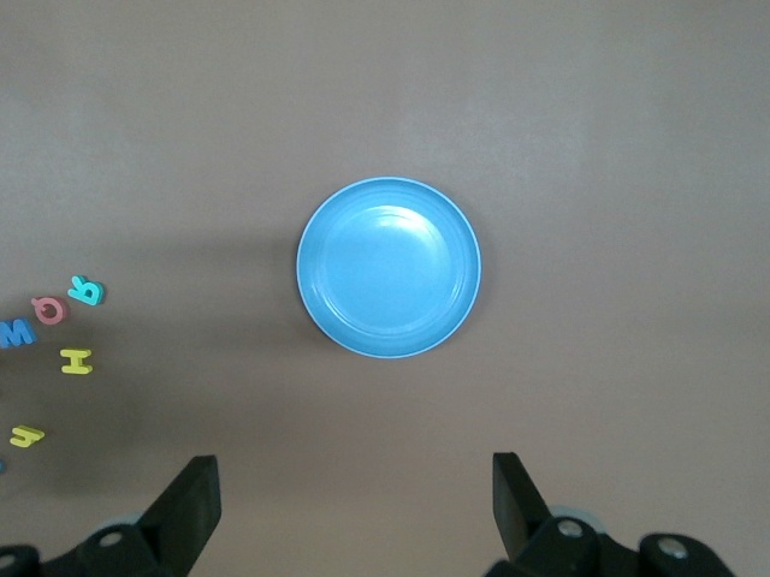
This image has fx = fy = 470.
- Determine if the end effector, advanced 70 centimeters along its pointing direction, would still be short of the blue plate located at (389,268).
- no
- Is the blue plate located at (389,268) right of the gripper or left of it?
- Confirmed: right.
- What vertical correction in the tool frame aligns the tool tip with the blue plate located at (389,268) in centimeters?
- About 4 centimeters up.
